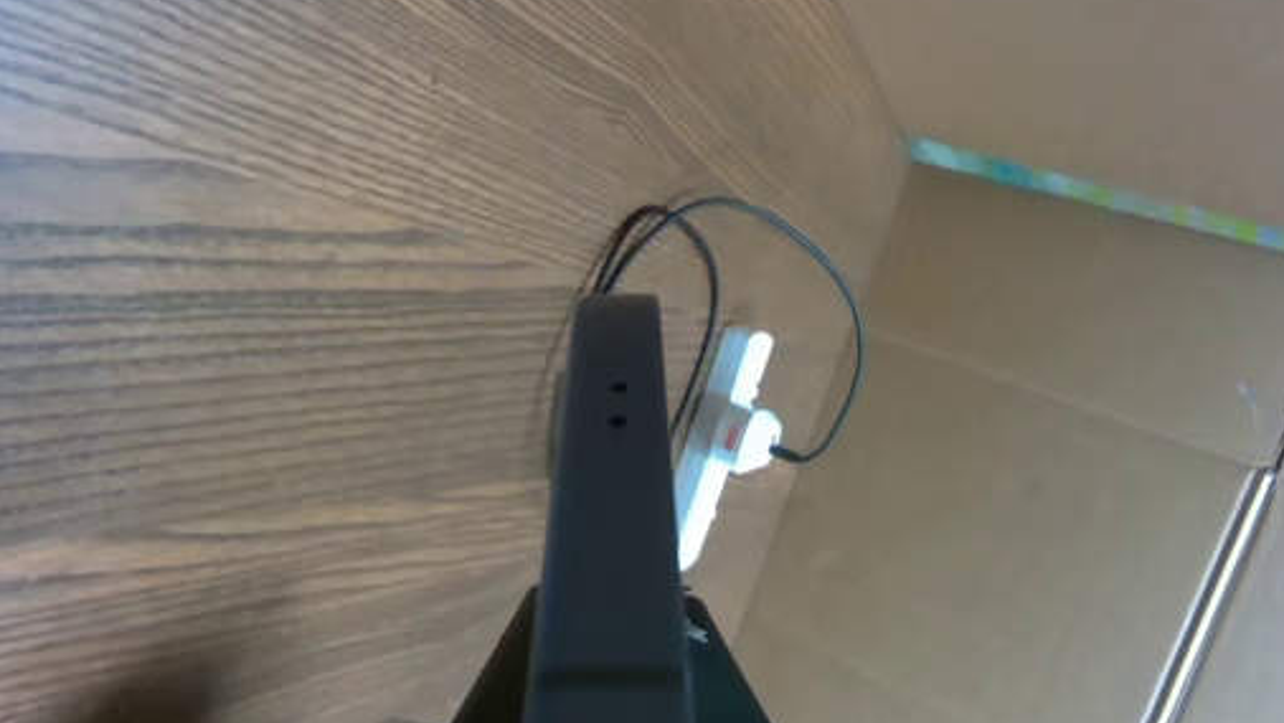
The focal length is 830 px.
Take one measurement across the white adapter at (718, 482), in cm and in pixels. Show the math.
Actual size: about 21.1 cm
Endpoints: (690, 567), (768, 333)
Size in pixels = sqrt((768 - 690)^2 + (567 - 333)^2) = 247 px
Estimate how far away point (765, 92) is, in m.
0.57
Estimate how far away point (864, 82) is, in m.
0.74
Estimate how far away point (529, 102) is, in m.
0.36
